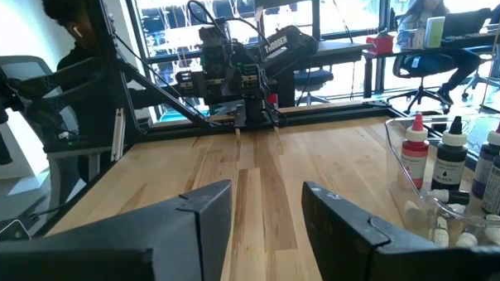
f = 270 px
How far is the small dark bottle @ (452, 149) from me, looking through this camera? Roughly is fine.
363 millimeters

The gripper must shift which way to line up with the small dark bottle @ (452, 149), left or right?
right

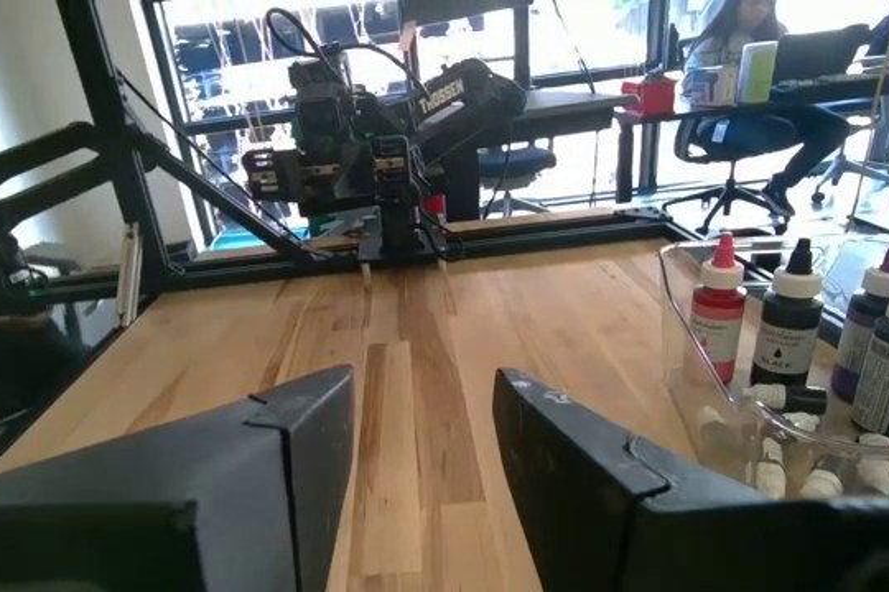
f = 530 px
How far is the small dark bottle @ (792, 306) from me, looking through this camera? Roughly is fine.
363 millimeters

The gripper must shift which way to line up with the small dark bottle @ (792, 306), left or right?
right

